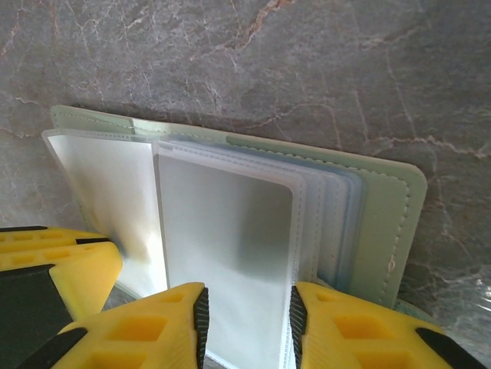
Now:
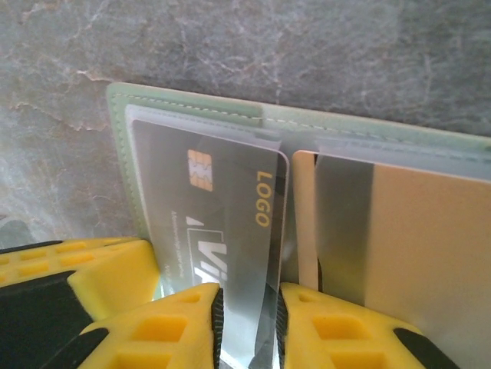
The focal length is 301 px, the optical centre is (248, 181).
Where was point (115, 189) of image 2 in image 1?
[47, 176]
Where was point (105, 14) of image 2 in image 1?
[24, 62]
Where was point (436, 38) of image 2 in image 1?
[144, 65]
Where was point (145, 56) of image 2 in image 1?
[46, 85]
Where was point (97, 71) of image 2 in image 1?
[25, 96]
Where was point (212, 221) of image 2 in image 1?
[85, 180]
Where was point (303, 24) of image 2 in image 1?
[102, 62]
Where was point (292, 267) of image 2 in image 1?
moved
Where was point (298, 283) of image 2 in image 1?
moved
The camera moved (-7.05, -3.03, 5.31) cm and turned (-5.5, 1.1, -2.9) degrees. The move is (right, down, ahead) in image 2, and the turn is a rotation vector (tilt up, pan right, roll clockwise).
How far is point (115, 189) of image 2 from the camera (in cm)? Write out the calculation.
In image 1: (47, 176)
Lens distortion: small
Without the rotation = (47, 176) rotated by (5.5, -1.1, 2.9) degrees = (38, 136)
Shift in x = 38 - 115 = -77 px
Pixels from centre = 38 - 248 = -210 px
Depth = (focal length * move right - pixels from centre * move ahead) / shift = (301 * (-7.05) - (-210) * 5.31) / (-77) = (-2122.05 - (-1115.1)) / (-77) = -1006.95 / (-77) = 13.1 cm
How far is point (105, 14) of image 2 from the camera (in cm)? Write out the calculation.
In image 1: (24, 62)
Lens distortion: small
Without the rotation = (24, 62) rotated by (5.5, -1.1, 2.9) degrees = (12, 13)
Shift in x = 12 - 105 = -93 px
Pixels from centre = 12 - 248 = -236 px
Depth = (focal length * move right - pixels from centre * move ahead) / shift = (301 * (-7.05) - (-236) * 5.31) / (-93) = (-2122.05 - (-1253.16)) / (-93) = -868.89 / (-93) = 9.3 cm
